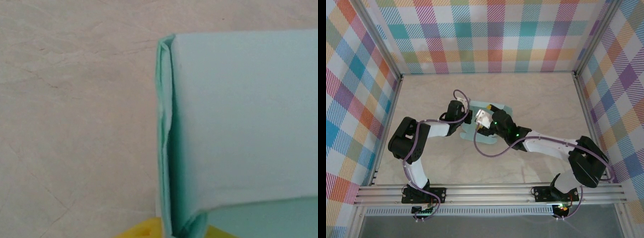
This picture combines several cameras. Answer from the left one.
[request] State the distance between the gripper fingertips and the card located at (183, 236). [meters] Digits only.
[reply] 0.030
